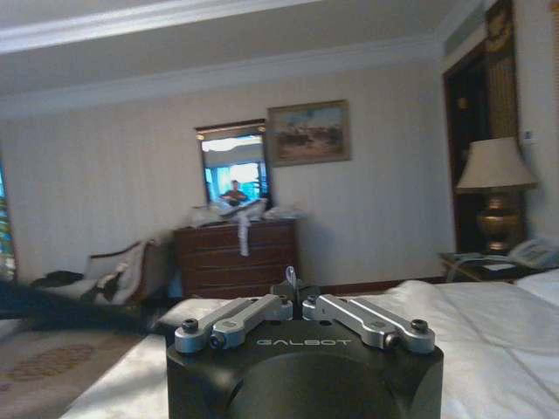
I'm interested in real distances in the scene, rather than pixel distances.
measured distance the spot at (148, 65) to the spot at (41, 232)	2.30m
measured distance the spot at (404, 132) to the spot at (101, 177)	3.31m
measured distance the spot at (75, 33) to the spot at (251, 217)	2.07m
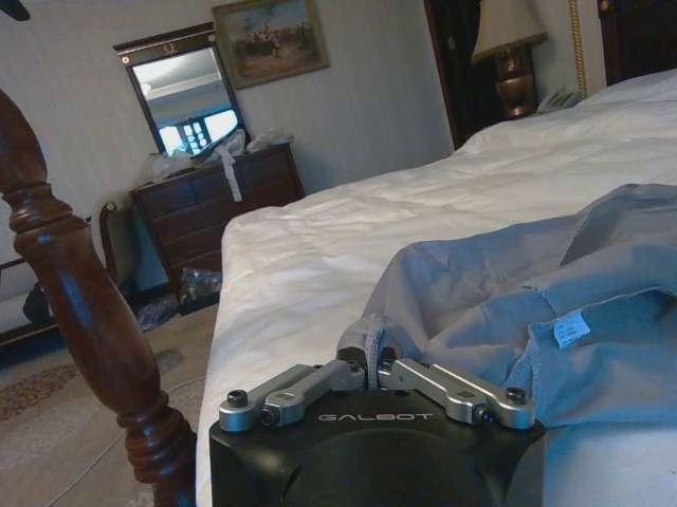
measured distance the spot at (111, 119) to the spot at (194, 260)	1.28m
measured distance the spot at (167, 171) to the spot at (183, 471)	2.71m
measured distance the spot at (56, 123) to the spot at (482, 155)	3.14m
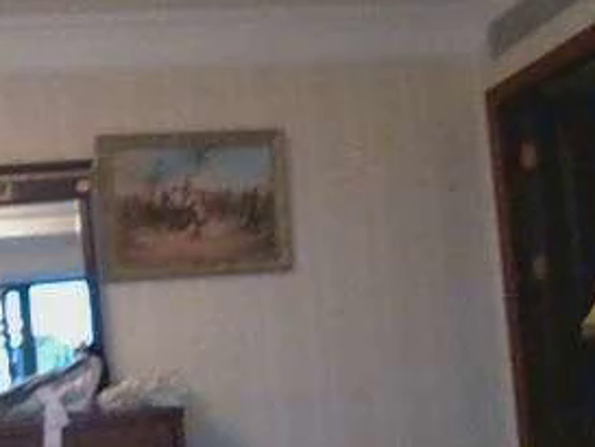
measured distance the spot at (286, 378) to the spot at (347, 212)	0.78m
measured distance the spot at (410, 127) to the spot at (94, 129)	1.42m
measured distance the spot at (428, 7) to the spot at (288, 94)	0.76m
